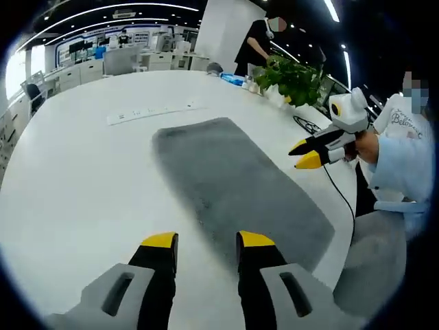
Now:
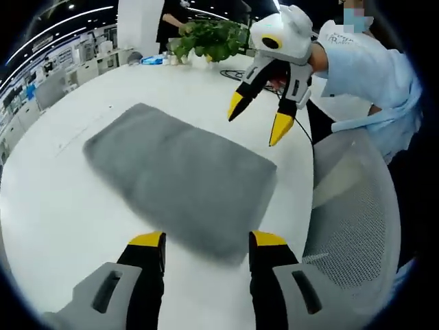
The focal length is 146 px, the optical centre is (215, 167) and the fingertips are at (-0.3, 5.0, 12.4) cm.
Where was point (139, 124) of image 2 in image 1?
[225, 140]
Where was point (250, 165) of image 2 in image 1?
[314, 220]
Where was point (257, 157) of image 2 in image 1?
[322, 216]
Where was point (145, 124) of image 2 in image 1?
[231, 143]
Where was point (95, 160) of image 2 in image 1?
[165, 155]
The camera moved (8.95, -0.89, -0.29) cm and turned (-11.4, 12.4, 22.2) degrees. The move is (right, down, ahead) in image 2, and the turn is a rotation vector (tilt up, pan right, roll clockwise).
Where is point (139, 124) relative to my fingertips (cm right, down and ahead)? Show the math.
In image 1: (225, 140)
Lens distortion: too large to triangulate
Estimated depth ≈ 27.2 cm
Right of the camera ≈ -16.3 cm
Down from the camera ≈ -9.2 cm
From the fingertips = (right, down, depth) - fingertips = (-16.3, -9.2, 27.2) - (-0.3, 5.0, 12.4) = (-16.0, -14.2, 14.8) cm
Between the fingers? no
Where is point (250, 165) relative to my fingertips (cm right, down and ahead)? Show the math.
In image 1: (314, 220)
Lens distortion: too large to triangulate
Estimated depth ≈ 25.9 cm
Right of the camera = (x - centre x) * depth / focal length = (250 - 215) * 25.9 / 146 = 6.2 cm
Down from the camera = (y - centre y) * depth / focal length = (165 - 167) * 25.9 / 146 = -0.4 cm
From the fingertips = (right, down, depth) - fingertips = (6.2, -0.4, 25.9) - (-0.3, 5.0, 12.4) = (6.5, -5.4, 13.5) cm
Between the fingers? no
